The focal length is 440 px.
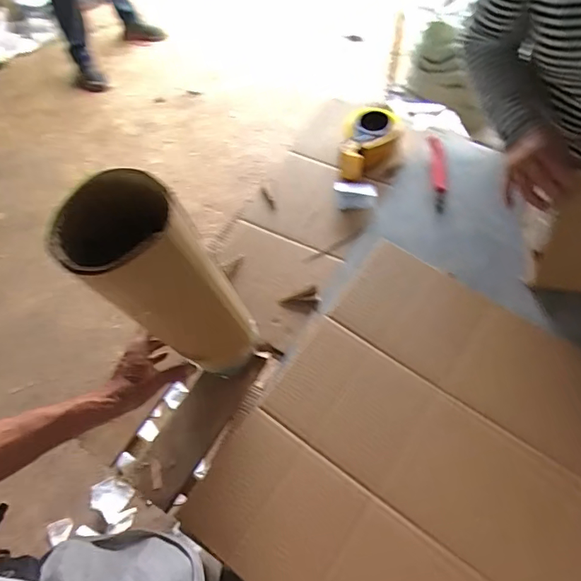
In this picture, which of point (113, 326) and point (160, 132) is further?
point (160, 132)

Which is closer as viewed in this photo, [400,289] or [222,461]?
[222,461]

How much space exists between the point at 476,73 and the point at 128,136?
201.0 cm

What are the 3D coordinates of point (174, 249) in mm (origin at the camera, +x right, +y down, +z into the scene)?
(-113, -40, 427)

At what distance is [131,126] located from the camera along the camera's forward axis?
2384 mm

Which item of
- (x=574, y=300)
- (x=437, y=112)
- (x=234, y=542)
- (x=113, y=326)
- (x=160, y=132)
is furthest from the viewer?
(x=160, y=132)

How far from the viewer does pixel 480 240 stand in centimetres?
80.5

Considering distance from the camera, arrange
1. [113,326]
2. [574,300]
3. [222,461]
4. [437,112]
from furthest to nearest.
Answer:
[113,326] → [437,112] → [574,300] → [222,461]

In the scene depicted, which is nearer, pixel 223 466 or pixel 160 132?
pixel 223 466

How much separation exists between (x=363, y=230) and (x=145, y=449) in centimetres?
55.7

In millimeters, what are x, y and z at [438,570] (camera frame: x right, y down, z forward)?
(200, 378, 592)

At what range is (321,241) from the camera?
2.895ft

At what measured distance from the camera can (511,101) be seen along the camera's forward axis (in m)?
0.731

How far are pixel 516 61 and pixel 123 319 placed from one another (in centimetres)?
143.6

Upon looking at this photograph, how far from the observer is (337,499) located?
0.631m

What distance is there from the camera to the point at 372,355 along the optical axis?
2.380ft

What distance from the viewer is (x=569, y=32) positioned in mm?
643

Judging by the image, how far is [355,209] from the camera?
0.871 metres

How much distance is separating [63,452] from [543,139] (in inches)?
61.04

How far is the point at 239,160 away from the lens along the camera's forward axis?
2.016 metres

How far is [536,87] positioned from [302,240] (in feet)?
1.577

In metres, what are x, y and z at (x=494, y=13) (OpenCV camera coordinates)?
(0.330, -0.448, 0.710)

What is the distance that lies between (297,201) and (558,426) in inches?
23.31
